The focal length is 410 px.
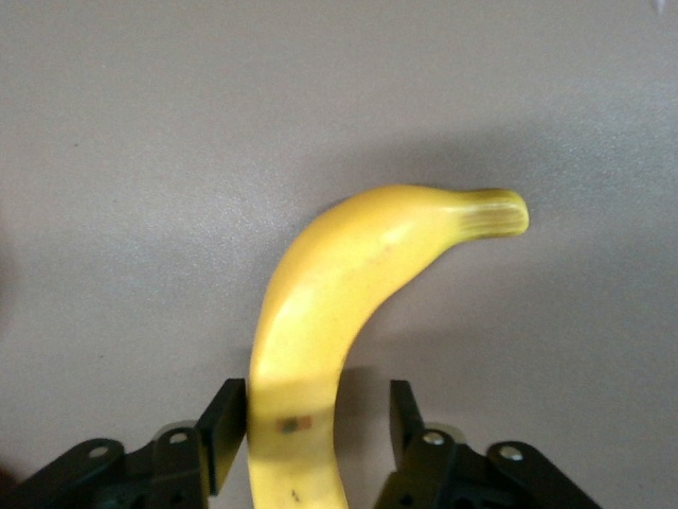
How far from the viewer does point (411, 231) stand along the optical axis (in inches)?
5.55

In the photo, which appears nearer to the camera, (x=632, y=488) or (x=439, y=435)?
(x=439, y=435)

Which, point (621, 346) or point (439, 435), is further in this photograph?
point (621, 346)

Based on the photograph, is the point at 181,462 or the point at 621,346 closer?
the point at 181,462

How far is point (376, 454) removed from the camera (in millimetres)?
178

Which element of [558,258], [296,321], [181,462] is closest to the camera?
[181,462]

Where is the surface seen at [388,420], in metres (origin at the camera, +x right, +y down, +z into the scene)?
(0.020, 0.069, 0.176)

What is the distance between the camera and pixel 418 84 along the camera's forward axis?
0.517 feet

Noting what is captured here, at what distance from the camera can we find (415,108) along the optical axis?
15.9 centimetres

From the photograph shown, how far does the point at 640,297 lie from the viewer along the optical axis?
0.521 ft

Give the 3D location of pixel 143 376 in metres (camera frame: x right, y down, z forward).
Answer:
(-0.090, 0.053, 0.185)

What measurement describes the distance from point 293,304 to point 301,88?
8.6 centimetres

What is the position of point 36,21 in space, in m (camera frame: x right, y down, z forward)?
(-0.127, -0.098, 0.169)

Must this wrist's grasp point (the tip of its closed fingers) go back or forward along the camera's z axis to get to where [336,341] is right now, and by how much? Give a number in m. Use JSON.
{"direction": "back", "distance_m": 0.020}

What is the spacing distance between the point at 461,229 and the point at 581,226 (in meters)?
0.049

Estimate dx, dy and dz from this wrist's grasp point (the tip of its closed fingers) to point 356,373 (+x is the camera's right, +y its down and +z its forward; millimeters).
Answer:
(16, -14, 10)

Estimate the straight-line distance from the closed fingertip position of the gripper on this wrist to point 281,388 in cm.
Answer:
3.1

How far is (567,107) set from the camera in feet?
0.502

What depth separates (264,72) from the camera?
163 millimetres

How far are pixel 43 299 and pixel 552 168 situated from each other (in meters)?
0.224

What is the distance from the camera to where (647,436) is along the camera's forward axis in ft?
0.543

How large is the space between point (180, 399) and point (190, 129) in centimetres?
11.8

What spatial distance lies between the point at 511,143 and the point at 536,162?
0.012m

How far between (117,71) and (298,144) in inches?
3.23

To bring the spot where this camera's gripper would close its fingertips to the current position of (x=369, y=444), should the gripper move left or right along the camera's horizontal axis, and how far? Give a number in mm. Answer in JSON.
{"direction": "right", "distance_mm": 22}

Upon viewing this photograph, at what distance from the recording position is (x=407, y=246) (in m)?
0.141

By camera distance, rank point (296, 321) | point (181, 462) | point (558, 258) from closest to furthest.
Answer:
1. point (181, 462)
2. point (296, 321)
3. point (558, 258)
